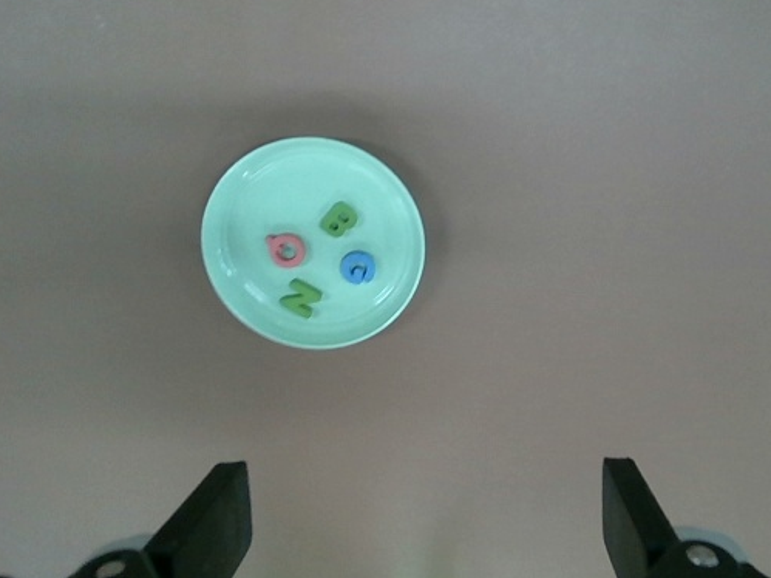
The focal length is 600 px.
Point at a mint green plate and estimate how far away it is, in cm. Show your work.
Location: (288, 183)
Edge pixels: (201, 243), (424, 243)
Size in the image = 424 - 201 = 223 px
Actual size: about 19.7 cm
Depth = focal length * actual size / size in the image = 600 * 19.7 / 223 = 53.0 cm
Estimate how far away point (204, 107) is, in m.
0.522
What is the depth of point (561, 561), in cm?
68.8
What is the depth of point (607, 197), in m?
0.565
